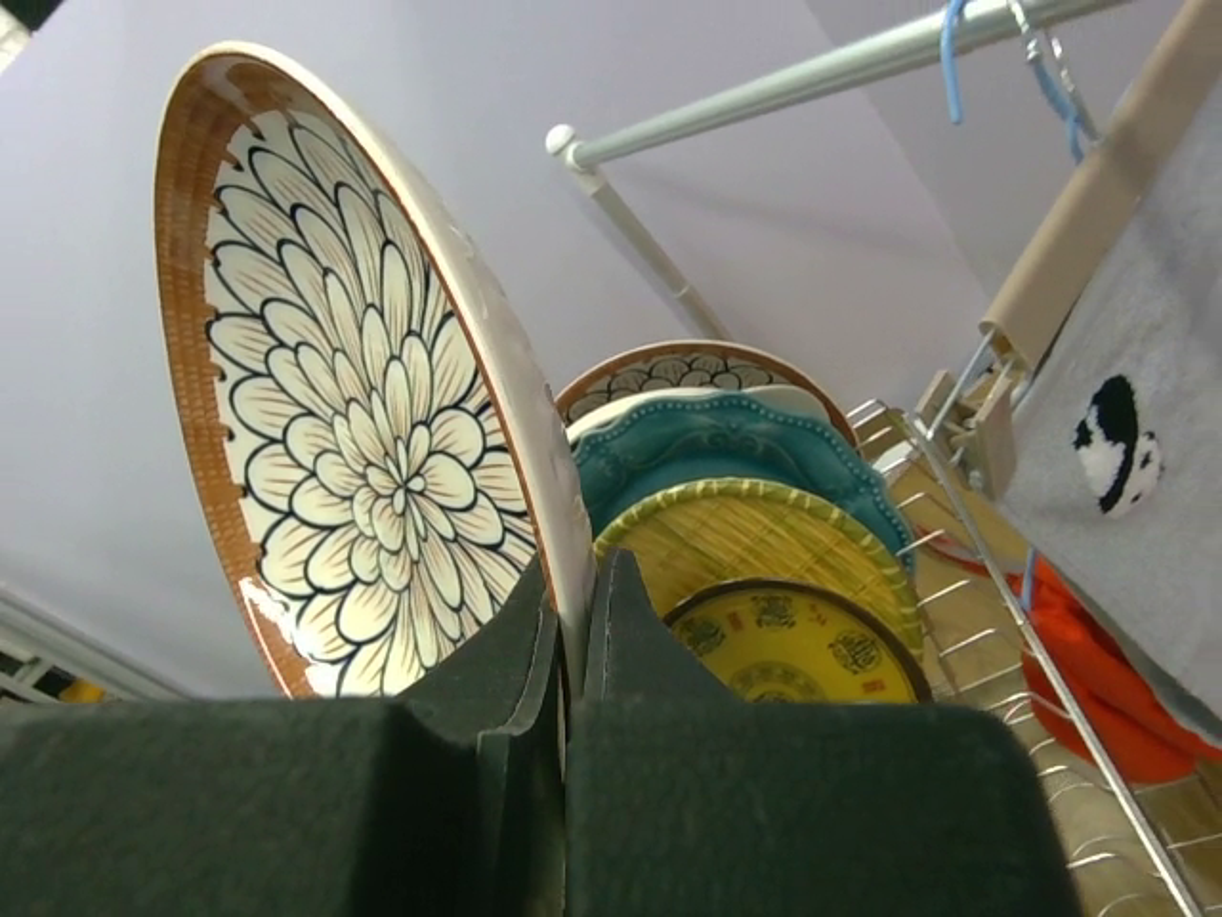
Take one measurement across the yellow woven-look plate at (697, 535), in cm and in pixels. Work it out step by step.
Physical size ≈ 14.7 cm
Opposite edges: (604, 531), (907, 579)
Size in pixels = √((907 − 604)² + (579 − 531)²) = 307 px
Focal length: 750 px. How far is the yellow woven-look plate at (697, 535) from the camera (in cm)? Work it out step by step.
Depth = focal length × physical size / size in pixels = 750 × 14.7 / 307 = 35.9 cm
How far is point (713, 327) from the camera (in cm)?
78.7
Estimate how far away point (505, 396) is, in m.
0.108
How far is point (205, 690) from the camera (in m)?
0.898
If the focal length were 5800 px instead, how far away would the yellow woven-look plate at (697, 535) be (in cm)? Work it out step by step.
Depth = focal length × physical size / size in pixels = 5800 × 14.7 / 307 = 277.7 cm
